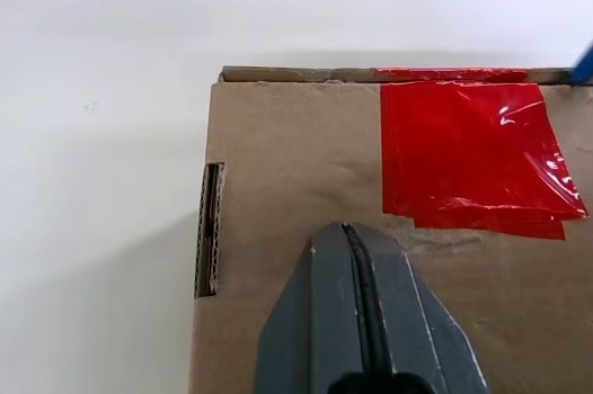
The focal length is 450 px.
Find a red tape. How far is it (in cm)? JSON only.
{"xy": [471, 157], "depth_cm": 11.4}
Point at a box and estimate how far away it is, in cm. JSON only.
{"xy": [567, 320], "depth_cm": 9.5}
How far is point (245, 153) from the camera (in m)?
0.110
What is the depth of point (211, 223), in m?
0.102
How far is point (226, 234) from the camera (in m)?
0.100
